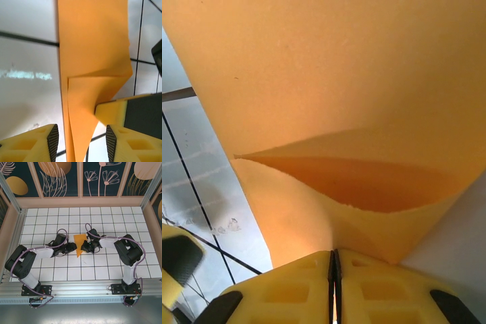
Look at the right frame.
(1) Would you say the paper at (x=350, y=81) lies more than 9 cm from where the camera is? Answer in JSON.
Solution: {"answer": false}
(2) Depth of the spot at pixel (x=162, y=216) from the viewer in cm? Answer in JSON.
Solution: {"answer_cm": 24.6}
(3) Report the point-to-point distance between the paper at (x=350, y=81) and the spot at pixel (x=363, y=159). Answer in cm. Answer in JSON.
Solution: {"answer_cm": 2.0}
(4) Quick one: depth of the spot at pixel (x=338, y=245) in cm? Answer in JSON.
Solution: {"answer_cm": 9.0}
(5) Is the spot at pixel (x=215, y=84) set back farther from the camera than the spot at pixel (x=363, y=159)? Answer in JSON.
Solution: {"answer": true}
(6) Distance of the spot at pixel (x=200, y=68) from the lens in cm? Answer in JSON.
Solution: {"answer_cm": 9.9}
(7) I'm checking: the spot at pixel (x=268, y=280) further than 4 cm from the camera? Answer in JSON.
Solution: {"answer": true}
